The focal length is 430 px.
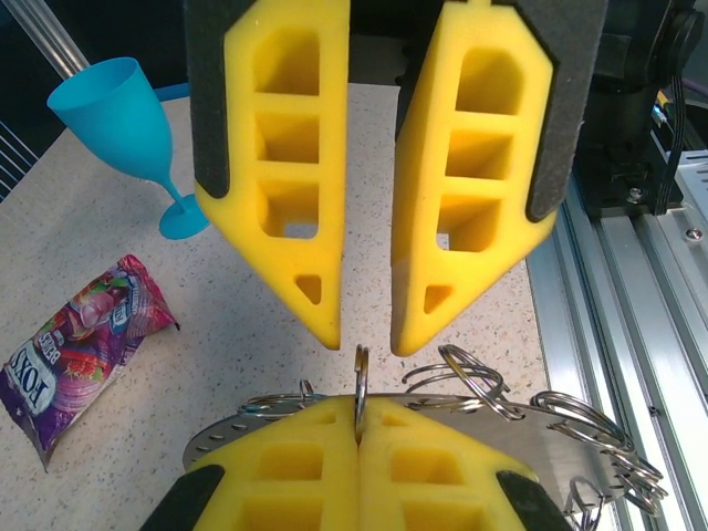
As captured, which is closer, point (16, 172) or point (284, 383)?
point (284, 383)

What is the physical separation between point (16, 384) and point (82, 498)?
0.412ft

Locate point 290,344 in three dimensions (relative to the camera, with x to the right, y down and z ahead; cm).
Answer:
(-5.2, 6.5, 35.1)

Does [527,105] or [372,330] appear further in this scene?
[372,330]

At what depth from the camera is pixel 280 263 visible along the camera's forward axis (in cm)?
7.6

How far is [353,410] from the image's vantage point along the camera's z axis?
8.3cm

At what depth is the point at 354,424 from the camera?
79 millimetres

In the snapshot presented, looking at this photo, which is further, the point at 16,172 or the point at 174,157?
the point at 16,172

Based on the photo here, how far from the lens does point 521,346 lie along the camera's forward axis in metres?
0.30

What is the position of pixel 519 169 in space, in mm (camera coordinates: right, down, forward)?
(28, -16, 73)

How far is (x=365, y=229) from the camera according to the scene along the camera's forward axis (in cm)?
41.2

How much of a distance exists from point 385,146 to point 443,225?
415mm

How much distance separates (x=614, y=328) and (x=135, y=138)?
413mm

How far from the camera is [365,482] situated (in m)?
0.06

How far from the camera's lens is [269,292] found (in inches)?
15.43

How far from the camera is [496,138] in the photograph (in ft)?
0.24

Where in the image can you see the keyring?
(578, 408)

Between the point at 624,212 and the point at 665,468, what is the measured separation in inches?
7.73
